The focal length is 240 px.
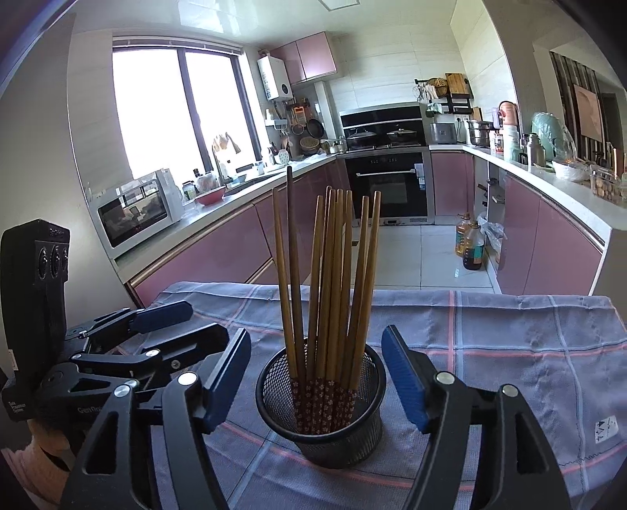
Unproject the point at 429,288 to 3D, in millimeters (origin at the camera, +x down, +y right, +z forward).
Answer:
(104, 729, 1414)

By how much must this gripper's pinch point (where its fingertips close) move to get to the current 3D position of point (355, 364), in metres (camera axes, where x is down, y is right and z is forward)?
(0.028, 0.027, 0.030)

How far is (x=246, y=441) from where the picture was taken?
19.5cm

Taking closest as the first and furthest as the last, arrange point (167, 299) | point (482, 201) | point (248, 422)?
point (248, 422), point (167, 299), point (482, 201)

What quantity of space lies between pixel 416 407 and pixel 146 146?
5.634 ft

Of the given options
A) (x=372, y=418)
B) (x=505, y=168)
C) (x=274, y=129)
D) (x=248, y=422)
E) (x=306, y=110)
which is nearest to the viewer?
(x=372, y=418)

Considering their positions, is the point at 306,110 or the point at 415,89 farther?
the point at 306,110

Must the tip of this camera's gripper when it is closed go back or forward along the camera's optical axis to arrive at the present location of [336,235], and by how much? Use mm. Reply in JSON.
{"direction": "forward", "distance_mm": 43}

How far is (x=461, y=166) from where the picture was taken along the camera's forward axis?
1705 mm

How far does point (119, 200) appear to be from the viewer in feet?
2.13

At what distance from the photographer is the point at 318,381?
6.51 inches

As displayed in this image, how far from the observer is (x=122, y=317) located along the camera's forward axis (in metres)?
0.14

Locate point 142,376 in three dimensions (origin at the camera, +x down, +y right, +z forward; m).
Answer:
(0.046, -0.076, 0.079)

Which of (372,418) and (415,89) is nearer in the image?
(372,418)

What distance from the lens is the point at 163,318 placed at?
0.552ft

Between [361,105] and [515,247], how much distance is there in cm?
224.7

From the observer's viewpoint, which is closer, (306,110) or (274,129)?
(274,129)

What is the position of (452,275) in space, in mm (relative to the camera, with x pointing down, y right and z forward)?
(26, 939, 1451)

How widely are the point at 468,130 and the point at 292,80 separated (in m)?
1.89

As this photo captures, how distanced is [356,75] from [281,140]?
1188 millimetres

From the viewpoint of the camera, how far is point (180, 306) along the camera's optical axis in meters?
0.18

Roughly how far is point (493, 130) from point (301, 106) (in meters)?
2.04

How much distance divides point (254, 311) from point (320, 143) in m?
2.58

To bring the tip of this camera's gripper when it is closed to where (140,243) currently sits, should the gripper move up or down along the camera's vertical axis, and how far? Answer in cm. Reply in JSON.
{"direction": "up", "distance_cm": 15.2}

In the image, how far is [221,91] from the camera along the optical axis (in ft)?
5.33

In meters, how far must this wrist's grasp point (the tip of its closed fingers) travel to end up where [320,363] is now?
0.05

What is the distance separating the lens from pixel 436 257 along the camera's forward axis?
1681 millimetres
